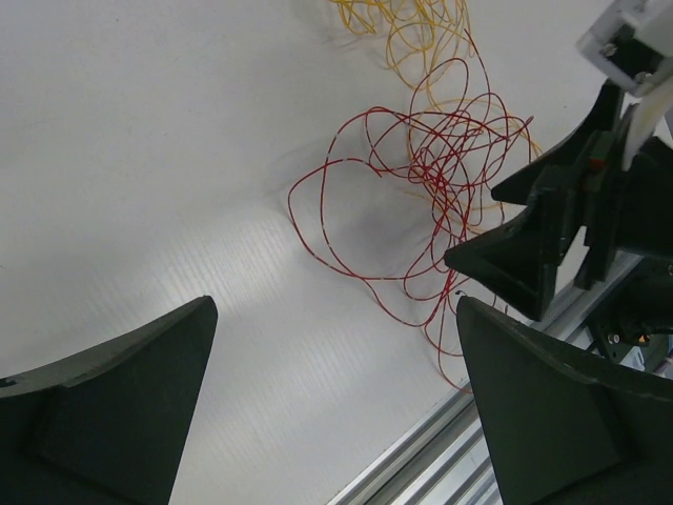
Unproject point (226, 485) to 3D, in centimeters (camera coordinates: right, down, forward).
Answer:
(-7.9, 15.8, 28.6)

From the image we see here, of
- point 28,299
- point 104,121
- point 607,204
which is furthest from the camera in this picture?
point 104,121

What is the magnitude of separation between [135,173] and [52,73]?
0.254 ft

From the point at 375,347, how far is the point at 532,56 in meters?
0.40

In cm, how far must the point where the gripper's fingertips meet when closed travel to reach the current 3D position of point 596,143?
16.6

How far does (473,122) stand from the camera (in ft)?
1.40

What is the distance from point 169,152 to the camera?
289 millimetres

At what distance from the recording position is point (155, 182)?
28.3 cm

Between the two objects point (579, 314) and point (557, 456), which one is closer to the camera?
point (557, 456)

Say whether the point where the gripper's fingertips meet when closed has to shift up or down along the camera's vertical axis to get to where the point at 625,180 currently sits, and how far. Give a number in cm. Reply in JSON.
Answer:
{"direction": "up", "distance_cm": 5.6}

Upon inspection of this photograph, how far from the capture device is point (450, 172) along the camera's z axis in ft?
1.33

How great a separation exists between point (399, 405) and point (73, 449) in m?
0.32

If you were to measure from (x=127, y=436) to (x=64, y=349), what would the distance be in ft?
0.66

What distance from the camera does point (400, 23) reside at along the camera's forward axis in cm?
39.6

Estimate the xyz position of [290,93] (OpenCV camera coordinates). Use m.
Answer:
(-0.040, -0.136, 0.336)

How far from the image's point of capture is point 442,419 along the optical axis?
37.6 centimetres

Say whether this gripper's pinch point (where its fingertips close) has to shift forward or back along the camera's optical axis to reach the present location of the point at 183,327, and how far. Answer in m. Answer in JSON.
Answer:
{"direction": "back", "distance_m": 0.029}

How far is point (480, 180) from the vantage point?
42.3cm

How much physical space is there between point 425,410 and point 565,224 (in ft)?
0.74

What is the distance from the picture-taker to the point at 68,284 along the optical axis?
0.834 feet

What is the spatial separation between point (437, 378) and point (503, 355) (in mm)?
285

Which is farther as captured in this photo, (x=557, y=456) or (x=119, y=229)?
(x=119, y=229)

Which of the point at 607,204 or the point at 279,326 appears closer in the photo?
the point at 607,204

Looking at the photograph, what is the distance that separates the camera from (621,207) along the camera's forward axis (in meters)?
0.21

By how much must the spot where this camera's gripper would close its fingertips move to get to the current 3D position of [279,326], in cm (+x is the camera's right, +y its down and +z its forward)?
(-4.4, 3.4, 16.4)

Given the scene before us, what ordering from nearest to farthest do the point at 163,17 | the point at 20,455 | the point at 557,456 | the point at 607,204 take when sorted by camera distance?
the point at 20,455, the point at 557,456, the point at 607,204, the point at 163,17

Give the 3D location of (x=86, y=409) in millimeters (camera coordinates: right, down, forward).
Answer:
(-47, 28, 75)
